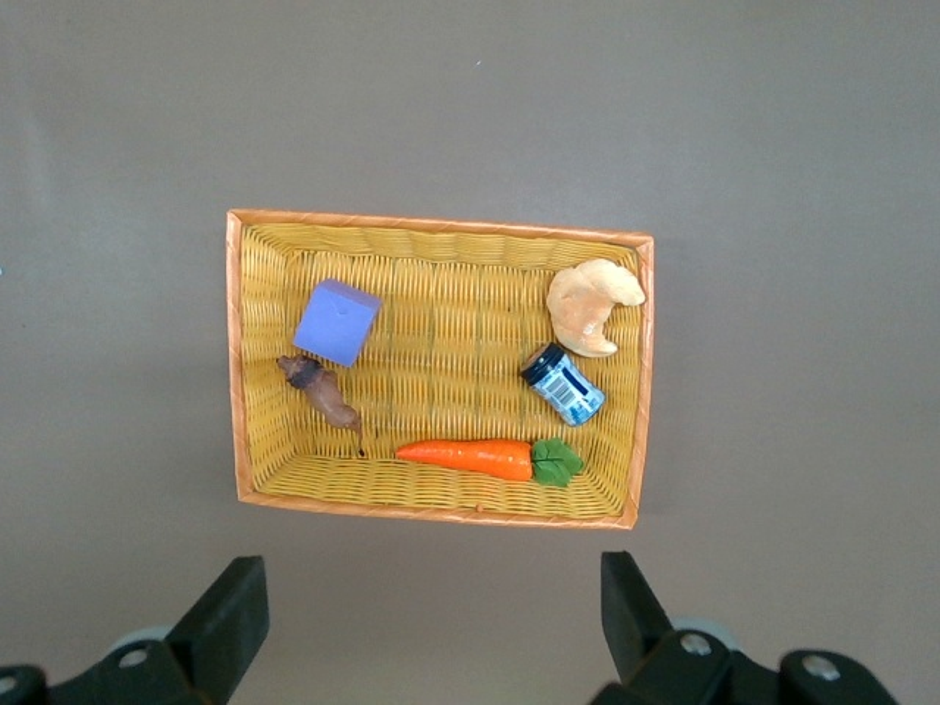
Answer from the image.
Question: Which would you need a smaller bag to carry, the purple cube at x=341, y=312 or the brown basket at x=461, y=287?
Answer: the purple cube

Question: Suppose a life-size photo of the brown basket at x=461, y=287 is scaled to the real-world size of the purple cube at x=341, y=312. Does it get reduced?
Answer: yes

